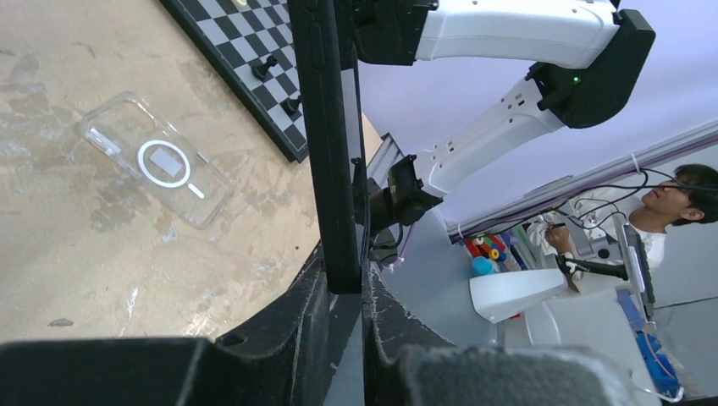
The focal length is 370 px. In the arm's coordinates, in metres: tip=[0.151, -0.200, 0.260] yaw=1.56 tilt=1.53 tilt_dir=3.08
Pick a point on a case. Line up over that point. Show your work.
Case: at (123, 127)
Where the gripper would land: (106, 371)
Gap right in the image ≈ -0.075 m, after correcting for the viewing angle (in raw pixels, the point is right of the landing spot)
Gap up in the image ≈ 0.215 m
Image right, in the arm's axes = (cos(yaw), sin(yaw)) = (cos(1.56), sin(1.56)) = (0.011, 1.000)
Image up, in the arm's axes = (-sin(yaw), cos(yaw)) = (-1.000, 0.011)
Move = gap right · image right + gap up · image up = -0.075 · (0.011, 1.000) + 0.215 · (-1.000, 0.011) = (-0.216, -0.073) m
Target = tip + move = (0.151, -0.200) + (-0.216, -0.073) = (-0.065, -0.273) m
Distance to move = √((-0.216)² + (-0.073)²) = 0.228 m
Lined up already (within 0.02 m)? 0.228 ≥ 0.02, so no
